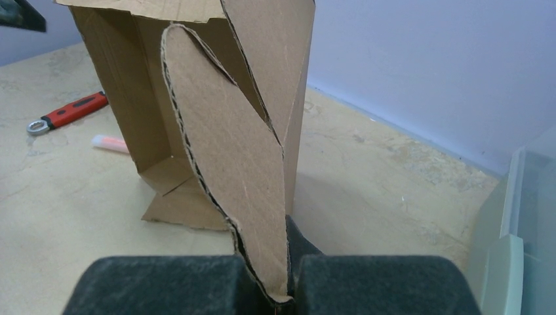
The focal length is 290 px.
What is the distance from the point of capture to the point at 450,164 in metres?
0.479

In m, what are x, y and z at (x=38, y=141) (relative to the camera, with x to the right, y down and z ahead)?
(-0.405, -0.033, 0.465)

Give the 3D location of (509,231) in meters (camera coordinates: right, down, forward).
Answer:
(0.208, 0.065, 0.259)

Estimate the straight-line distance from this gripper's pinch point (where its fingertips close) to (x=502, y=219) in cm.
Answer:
25.5

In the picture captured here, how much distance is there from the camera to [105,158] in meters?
0.447

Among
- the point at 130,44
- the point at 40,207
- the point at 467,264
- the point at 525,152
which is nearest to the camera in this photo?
the point at 130,44

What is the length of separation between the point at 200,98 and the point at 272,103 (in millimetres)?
39

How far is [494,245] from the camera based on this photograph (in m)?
0.254

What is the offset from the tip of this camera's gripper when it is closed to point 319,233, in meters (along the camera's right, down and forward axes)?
(0.050, 0.070, 0.231)

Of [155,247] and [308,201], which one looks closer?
[155,247]

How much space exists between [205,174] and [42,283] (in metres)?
0.381

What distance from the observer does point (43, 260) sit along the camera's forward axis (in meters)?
0.334

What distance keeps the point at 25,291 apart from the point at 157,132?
23.0cm

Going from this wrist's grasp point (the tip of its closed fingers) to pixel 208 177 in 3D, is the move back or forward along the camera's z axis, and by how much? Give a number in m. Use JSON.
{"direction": "back", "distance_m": 0.083}

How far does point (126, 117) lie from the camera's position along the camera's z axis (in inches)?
13.72

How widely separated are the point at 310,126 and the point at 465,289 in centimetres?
50.0

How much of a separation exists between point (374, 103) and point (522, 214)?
0.352m

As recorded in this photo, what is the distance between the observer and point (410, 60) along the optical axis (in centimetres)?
49.0

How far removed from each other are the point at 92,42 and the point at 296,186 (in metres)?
0.299

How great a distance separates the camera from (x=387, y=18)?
0.476 meters

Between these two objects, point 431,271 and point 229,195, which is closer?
point 431,271

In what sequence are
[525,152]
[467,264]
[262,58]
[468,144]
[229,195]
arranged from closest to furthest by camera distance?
1. [229,195]
2. [262,58]
3. [525,152]
4. [467,264]
5. [468,144]

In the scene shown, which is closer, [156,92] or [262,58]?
[262,58]

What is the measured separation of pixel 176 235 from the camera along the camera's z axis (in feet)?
1.201

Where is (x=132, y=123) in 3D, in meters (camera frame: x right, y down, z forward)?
(-0.191, -0.049, 0.359)

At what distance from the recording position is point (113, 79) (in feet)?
1.013

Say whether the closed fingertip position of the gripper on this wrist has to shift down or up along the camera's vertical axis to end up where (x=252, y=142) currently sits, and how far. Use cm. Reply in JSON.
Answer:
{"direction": "up", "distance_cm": 3.2}
